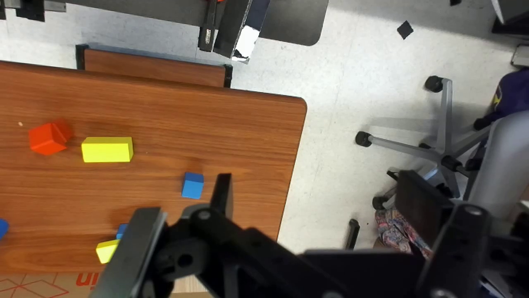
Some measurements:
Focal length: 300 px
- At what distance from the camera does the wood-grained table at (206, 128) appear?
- Around 18.2 inches.
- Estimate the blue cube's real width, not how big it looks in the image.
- Around 1.2 inches.
